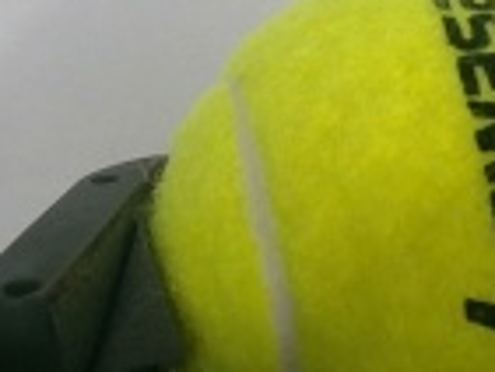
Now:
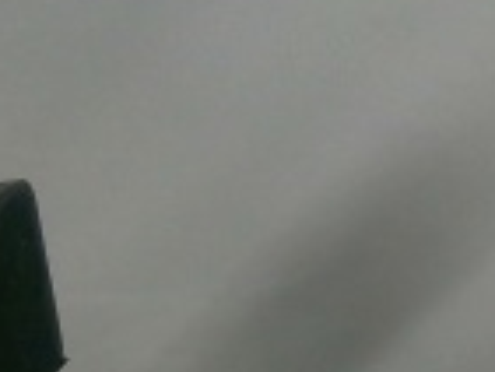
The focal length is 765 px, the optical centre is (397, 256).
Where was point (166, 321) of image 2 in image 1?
hidden
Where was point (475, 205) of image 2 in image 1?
hidden
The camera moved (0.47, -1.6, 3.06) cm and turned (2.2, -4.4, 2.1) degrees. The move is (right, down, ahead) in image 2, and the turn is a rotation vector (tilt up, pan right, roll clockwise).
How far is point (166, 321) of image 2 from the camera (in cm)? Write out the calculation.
In image 1: hidden, so can't triangulate
Depth by eye ~ 15.4 cm
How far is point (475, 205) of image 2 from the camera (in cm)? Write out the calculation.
In image 1: hidden, so can't triangulate
Depth by eye ~ 15.3 cm
